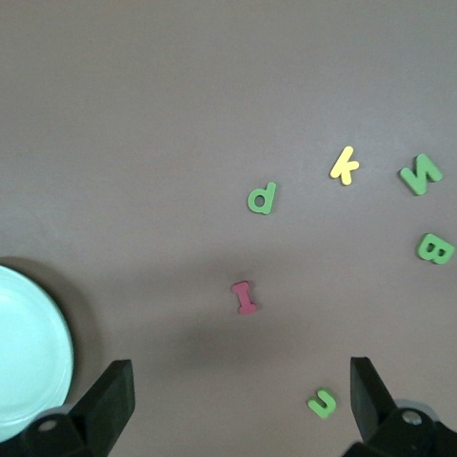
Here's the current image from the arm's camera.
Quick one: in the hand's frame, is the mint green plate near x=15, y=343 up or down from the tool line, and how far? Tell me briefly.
You'd move 0.086 m down.
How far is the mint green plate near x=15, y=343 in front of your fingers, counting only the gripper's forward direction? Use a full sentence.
The axial distance from the jaws to the mint green plate near x=15, y=343 is 0.219 m.
